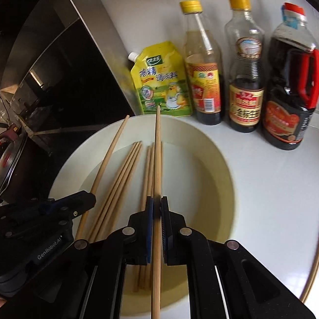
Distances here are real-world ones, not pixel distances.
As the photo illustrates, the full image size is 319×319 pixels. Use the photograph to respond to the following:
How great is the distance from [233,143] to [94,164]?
0.28m

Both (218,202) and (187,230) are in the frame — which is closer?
(187,230)

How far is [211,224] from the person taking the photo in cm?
17.3

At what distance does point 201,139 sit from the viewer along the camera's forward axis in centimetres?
19.9

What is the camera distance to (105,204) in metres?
0.23

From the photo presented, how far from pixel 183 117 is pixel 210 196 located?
21.0cm

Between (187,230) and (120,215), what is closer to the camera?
(187,230)

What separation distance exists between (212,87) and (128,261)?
0.26 metres

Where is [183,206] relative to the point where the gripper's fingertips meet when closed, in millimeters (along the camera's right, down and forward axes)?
(36, 21, 73)

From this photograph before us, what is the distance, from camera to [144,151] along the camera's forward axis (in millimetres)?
276

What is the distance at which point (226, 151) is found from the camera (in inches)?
10.10

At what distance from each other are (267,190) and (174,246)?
0.672 ft

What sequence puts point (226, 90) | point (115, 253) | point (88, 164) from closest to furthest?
point (115, 253), point (226, 90), point (88, 164)

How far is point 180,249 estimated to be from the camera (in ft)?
0.22

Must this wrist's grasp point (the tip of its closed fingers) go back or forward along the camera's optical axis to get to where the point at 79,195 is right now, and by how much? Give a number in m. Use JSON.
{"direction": "forward", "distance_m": 0.022}

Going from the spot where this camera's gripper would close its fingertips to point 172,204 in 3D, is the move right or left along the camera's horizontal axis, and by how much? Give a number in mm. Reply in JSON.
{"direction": "right", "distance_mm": 21}

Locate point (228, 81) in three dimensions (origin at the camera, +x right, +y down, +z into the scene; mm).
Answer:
(122, -139, 222)

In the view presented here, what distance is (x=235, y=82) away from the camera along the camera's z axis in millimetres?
201

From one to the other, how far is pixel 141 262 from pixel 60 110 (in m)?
0.55

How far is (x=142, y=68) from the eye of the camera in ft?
0.97

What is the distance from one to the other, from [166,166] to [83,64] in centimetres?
27.6

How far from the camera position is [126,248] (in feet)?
0.22

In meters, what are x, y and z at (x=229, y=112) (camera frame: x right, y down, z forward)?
(0.137, -0.093, 0.263)

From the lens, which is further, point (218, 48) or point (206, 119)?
point (206, 119)

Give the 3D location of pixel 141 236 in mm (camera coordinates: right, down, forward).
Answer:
(-10, 42, 75)

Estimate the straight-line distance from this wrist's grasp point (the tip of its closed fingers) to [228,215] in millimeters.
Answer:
80

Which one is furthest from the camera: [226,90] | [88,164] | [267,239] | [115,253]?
[88,164]
